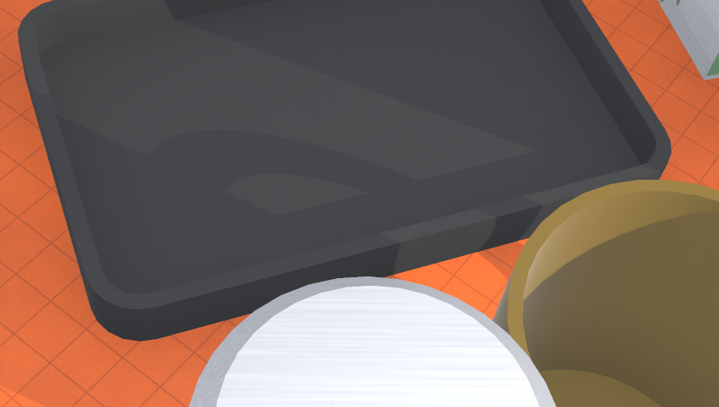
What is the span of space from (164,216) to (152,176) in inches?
0.57

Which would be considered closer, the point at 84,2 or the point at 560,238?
the point at 560,238

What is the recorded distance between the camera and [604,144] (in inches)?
14.30

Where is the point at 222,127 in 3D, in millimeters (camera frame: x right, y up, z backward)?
(-41, 23, -351)

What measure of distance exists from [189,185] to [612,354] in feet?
0.418

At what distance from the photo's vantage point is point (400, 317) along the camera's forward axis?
16.8 cm

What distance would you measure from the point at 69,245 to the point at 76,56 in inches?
2.66

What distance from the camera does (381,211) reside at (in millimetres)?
340

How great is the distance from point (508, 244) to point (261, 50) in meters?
0.100

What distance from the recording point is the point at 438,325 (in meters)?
0.168

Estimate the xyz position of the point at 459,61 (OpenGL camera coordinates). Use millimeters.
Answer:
(32, 46, -377)

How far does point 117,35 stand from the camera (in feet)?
1.207

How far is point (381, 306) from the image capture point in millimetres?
169

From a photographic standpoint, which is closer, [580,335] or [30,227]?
[580,335]

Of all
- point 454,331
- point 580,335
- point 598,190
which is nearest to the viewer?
point 454,331

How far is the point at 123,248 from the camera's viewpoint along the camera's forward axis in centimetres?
32.3

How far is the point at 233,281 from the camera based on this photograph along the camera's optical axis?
305 mm

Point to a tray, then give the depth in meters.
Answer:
(315, 140), 0.352 meters
